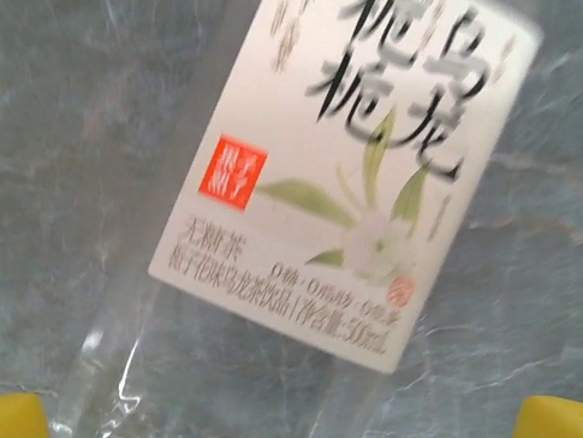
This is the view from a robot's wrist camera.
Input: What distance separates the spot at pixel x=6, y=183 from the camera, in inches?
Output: 5.8 in
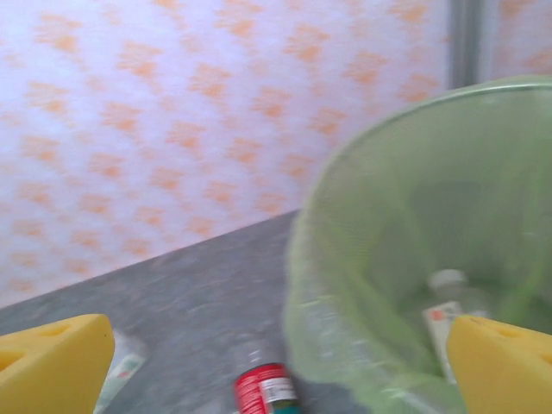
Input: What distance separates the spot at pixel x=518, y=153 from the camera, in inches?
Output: 11.5 in
